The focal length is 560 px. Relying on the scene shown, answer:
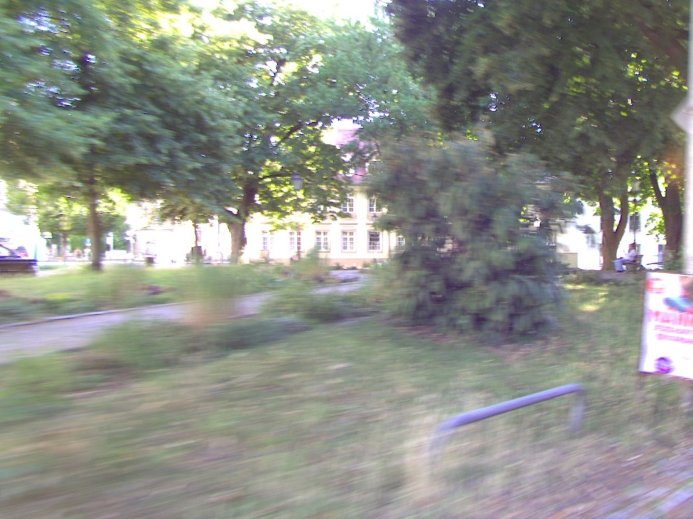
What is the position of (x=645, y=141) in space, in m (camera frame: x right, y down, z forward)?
(5.42, -2.07, 9.67)

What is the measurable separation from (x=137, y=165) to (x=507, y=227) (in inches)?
575

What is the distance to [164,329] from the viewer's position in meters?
6.04

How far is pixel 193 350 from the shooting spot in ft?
17.4

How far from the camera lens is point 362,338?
19.8ft

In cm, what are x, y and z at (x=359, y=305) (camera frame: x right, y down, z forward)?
(22, 70, 898)

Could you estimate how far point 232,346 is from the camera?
5.48 m

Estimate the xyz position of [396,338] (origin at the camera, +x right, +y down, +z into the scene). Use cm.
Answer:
(58, 86, 636)

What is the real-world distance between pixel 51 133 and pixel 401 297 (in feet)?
32.1

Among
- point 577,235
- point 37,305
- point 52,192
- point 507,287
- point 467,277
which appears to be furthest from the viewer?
point 577,235

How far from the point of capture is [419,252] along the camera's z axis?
692cm

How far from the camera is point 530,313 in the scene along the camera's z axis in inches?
265

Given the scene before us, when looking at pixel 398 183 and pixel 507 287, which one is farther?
pixel 398 183

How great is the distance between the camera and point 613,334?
289 inches

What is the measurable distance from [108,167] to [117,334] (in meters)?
16.5

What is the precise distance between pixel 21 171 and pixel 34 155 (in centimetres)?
96

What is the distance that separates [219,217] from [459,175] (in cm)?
2380

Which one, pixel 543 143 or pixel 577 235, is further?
pixel 577 235

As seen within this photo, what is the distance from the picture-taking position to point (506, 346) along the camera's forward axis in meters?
6.53

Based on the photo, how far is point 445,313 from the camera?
703 cm

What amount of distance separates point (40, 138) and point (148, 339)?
9972 millimetres

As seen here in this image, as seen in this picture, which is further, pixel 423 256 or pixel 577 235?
pixel 577 235

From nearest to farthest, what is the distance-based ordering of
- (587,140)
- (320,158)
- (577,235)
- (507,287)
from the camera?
1. (507,287)
2. (587,140)
3. (320,158)
4. (577,235)
